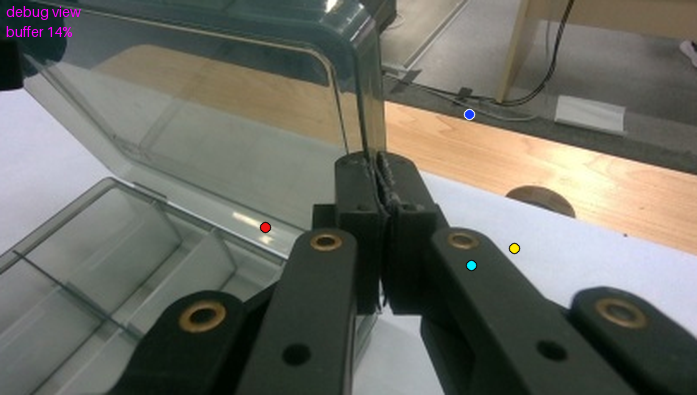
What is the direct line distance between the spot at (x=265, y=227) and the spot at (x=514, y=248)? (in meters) approx 0.153 metres
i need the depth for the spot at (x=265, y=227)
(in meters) The depth is 0.202 metres.
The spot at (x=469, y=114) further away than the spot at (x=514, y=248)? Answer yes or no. Yes
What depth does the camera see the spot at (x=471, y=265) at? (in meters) It's about 0.069 metres away.
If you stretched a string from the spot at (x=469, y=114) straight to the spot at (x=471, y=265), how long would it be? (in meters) About 1.544 metres.
